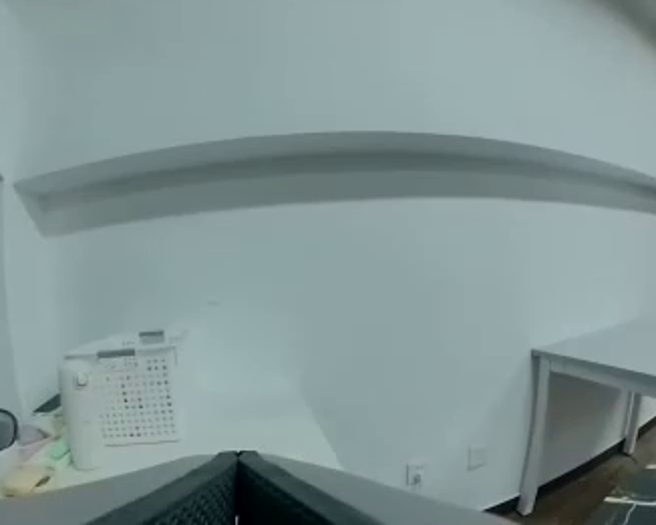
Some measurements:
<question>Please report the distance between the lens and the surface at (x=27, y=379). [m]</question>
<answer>approx. 0.554 m</answer>
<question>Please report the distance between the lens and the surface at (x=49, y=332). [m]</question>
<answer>approx. 0.696 m</answer>
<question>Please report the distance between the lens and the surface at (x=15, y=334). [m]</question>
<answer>approx. 0.540 m</answer>
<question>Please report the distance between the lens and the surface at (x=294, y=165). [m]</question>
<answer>approx. 0.965 m</answer>
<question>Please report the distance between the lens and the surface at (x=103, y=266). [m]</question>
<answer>approx. 0.780 m</answer>
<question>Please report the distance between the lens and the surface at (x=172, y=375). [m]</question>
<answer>approx. 0.512 m</answer>
